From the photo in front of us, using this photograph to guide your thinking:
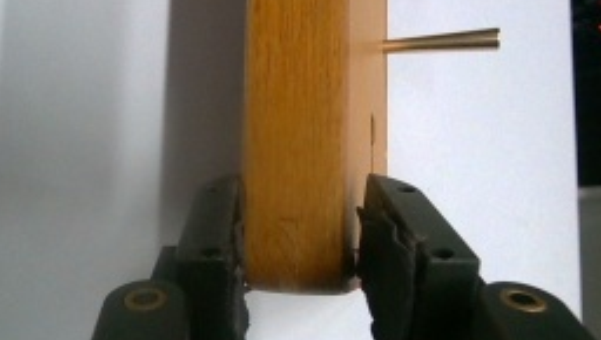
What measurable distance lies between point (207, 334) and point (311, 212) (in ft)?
0.081

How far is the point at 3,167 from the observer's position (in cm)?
11.7

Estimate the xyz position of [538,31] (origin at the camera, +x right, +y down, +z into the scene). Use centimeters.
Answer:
(18.3, -10.7, 41.8)

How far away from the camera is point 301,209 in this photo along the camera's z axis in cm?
8.1

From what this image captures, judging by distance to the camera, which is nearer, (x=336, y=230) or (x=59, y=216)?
(x=336, y=230)

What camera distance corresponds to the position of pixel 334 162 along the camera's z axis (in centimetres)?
8.3

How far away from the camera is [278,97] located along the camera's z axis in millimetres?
84

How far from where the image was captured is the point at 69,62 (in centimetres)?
13.2

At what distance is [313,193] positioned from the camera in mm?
82

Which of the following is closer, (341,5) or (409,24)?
(341,5)

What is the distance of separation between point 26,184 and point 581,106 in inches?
73.41

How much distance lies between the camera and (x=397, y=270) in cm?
8.0

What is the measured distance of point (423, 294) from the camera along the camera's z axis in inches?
2.90

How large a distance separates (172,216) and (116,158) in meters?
0.025

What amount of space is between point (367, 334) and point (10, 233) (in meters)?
0.155

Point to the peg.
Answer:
(442, 41)

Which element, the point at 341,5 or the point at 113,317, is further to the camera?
the point at 341,5

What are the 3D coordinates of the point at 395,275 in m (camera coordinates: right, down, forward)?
(0.015, 0.017, 0.081)
